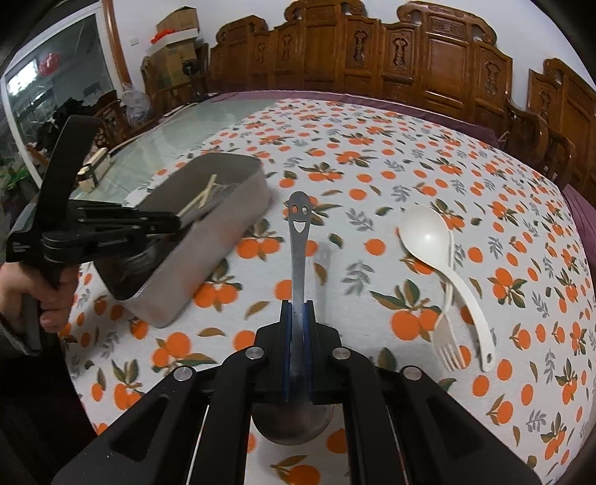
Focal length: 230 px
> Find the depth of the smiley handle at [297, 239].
150 millimeters
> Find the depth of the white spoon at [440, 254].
191 millimeters
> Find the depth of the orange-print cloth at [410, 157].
322 millimeters
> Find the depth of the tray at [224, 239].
218 millimeters
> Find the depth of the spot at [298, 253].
145 millimeters
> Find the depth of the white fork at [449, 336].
134 millimeters
